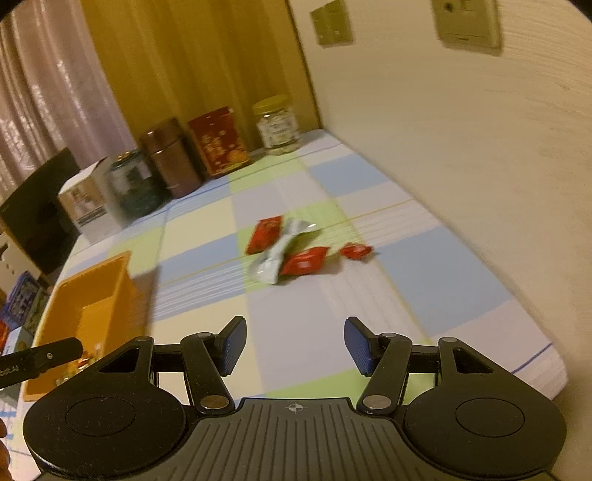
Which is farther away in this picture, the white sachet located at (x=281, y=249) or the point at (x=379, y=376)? The white sachet located at (x=281, y=249)
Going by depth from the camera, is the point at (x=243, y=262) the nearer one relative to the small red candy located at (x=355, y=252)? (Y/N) N
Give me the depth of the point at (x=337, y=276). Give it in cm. 35.0 centimeters
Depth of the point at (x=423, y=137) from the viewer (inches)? 13.1 inches
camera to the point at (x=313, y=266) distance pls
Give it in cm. 34.8 centimeters
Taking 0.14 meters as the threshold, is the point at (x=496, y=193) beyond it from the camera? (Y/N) Y
